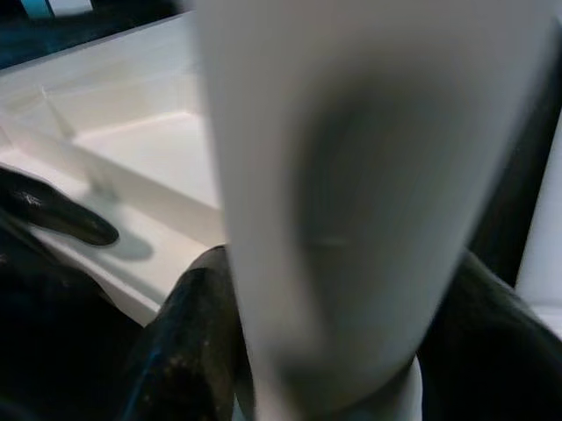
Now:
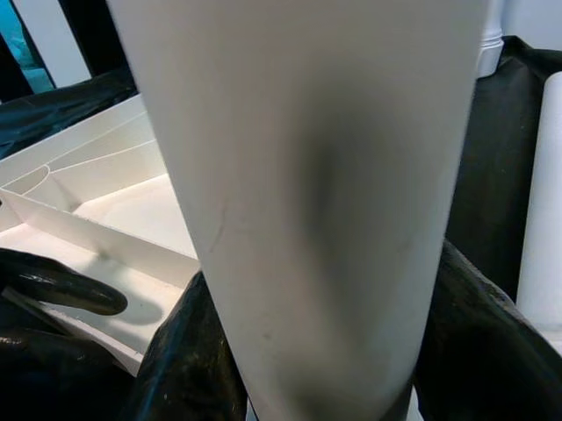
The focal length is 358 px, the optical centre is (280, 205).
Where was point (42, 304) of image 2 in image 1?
[30, 226]
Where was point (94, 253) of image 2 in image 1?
[90, 186]
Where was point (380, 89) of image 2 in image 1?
out of view
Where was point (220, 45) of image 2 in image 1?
out of view
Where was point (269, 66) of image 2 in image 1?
out of view
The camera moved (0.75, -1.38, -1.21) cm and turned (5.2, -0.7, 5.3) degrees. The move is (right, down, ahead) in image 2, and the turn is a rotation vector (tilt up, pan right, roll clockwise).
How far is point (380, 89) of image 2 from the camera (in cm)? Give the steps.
Same point in image 1: out of view, so can't triangulate
Estimated depth ≈ 5.0 cm
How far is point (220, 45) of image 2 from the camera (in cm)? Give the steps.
Same point in image 1: out of view, so can't triangulate
Estimated depth ≈ 4.5 cm
